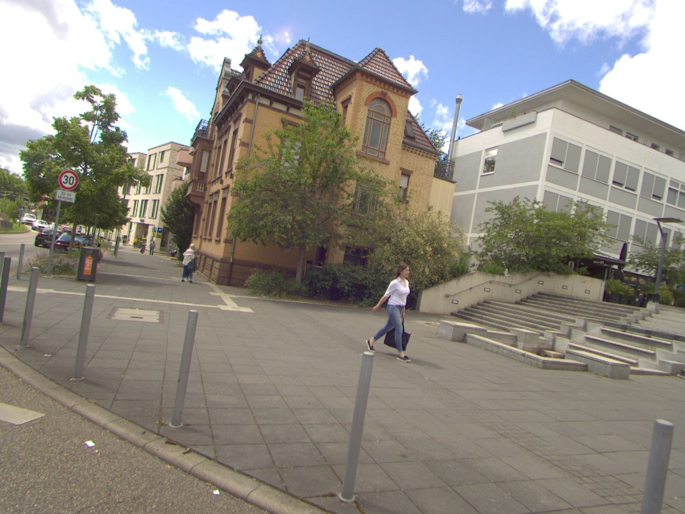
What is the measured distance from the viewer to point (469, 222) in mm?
32891

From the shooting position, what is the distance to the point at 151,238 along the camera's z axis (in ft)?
192

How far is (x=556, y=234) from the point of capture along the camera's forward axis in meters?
19.3

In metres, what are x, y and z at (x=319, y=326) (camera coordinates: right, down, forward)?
(-0.58, 1.69, 10.70)

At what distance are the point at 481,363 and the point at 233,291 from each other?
1197cm

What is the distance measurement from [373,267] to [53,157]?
13.8 metres

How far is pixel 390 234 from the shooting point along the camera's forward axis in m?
19.2

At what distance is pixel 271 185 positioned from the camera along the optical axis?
57.4 ft

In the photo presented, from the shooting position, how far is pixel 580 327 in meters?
13.8

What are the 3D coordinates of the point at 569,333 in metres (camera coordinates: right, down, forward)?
(7.40, 2.41, 13.65)

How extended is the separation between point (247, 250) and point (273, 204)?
18.3 feet

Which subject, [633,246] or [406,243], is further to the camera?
[633,246]

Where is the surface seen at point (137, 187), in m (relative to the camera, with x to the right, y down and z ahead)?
(-8.17, -2.65, 17.01)

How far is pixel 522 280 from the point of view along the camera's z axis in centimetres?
1989

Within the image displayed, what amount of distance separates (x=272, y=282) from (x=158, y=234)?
4575 centimetres

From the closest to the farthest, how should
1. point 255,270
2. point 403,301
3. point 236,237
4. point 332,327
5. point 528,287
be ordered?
point 403,301
point 332,327
point 236,237
point 255,270
point 528,287

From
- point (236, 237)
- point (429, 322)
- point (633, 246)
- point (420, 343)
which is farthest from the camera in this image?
point (633, 246)

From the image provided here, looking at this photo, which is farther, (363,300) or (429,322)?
(363,300)

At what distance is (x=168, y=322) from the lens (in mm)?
8252

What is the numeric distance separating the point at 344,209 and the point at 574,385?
10.7 m

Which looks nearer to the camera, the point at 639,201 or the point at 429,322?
the point at 429,322

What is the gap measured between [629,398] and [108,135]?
696 inches

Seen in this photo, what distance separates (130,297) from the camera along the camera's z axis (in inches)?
446
